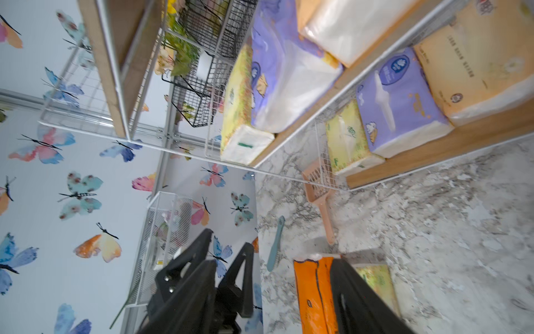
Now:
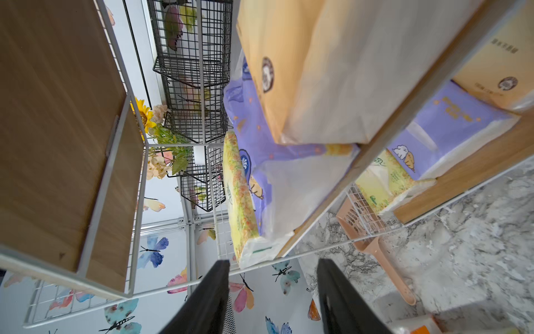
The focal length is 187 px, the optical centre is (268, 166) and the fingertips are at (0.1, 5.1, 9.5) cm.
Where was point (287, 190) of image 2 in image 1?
[288, 78]
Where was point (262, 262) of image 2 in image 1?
[239, 163]
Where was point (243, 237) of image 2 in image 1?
[238, 123]
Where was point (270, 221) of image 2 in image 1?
[265, 109]
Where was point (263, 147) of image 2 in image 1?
[287, 33]
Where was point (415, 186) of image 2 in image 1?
[369, 157]
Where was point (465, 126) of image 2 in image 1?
[419, 119]
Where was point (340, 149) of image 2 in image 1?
[331, 61]
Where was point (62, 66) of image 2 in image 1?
out of view
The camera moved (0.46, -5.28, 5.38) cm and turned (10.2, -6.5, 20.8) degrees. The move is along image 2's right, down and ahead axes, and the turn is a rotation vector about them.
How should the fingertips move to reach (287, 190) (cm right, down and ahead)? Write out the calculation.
Same point in image 1: (288, 78)
Lens distortion: small, but non-square pixels can throw off triangulation
Estimated depth ≈ 9.6 cm
Right of the camera = (x - centre x) × depth / focal length = (287 - 268) × 9.6 / 187 = 1.0 cm
Down from the camera = (y - centre y) × depth / focal length = (190 - 166) × 9.6 / 187 = 1.2 cm
From the fingertips = (right, down, depth) - fingertips = (1.0, 1.2, 9.6) - (0.1, 5.1, 9.5) = (0.9, -3.9, 0.1) cm
Would closing now pinch that exact spot? no
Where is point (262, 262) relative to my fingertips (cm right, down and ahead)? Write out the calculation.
Same point in image 1: (239, 163)
Lens distortion: small, but non-square pixels can throw off triangulation
Estimated depth ≈ 22.1 cm
Right of the camera ≈ -0.6 cm
Down from the camera ≈ 10.6 cm
From the fingertips = (right, down, depth) - fingertips = (-0.6, 10.6, 22.1) - (0.1, 5.1, 9.5) = (-0.7, 5.5, 12.6) cm
Would closing now pinch that exact spot? no
